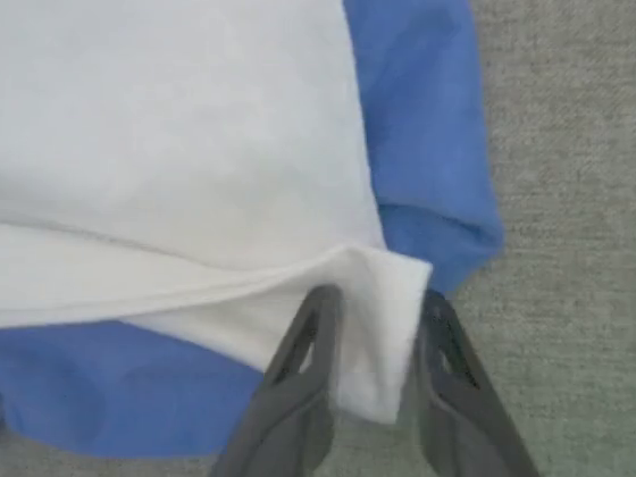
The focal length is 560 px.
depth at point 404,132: 4.1 inches
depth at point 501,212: 4.3 inches
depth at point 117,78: 4.8 inches
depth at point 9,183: 4.8 inches
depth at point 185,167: 4.4 inches
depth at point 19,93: 4.9 inches
